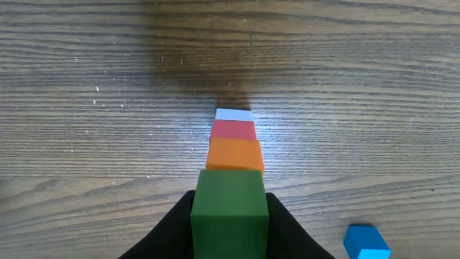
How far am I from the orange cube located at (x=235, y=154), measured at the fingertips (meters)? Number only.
0.027
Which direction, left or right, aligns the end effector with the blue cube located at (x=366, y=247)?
right
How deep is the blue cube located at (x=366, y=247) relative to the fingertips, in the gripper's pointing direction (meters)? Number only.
0.053
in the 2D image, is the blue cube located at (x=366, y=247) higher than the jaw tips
no
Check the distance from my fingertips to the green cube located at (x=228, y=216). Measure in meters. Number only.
0.017
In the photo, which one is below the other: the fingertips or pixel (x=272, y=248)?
pixel (x=272, y=248)
